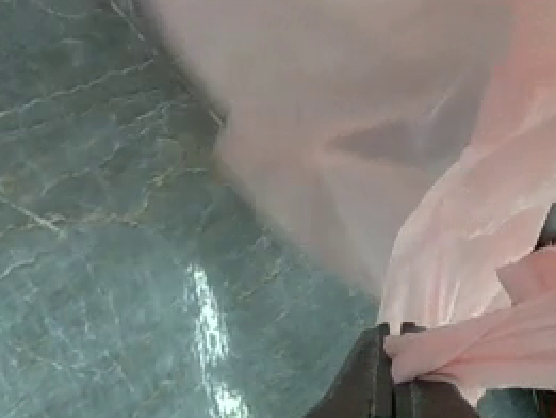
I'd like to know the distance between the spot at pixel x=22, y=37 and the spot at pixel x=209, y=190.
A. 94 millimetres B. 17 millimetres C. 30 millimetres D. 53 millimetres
A.
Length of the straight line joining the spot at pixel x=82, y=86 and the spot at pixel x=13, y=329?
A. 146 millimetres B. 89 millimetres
B.
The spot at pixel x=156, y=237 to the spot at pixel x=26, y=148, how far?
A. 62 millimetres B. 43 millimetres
A.
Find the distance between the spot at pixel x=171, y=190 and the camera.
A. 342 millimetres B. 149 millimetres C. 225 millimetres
A.
